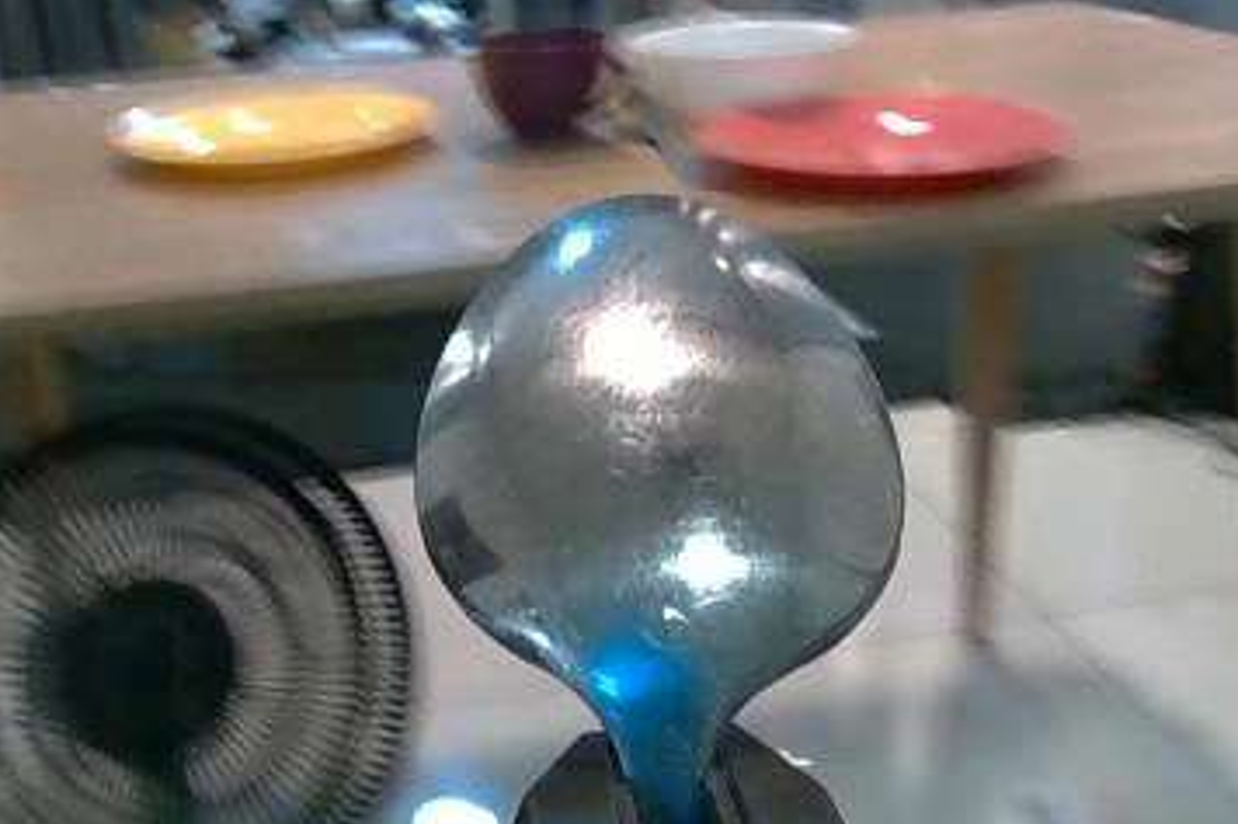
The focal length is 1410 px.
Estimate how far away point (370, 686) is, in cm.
84.0
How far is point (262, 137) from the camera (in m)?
0.872
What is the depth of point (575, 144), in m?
0.844
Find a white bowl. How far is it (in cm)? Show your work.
Location: (707, 60)
Opposite edges: (624, 64), (846, 64)
Span in the image = 846 − 624 = 222 px
Real span ≈ 14.5 cm
Depth = focal length × real span / span in the image = 1410 × 14.5 / 222 = 92.1 cm
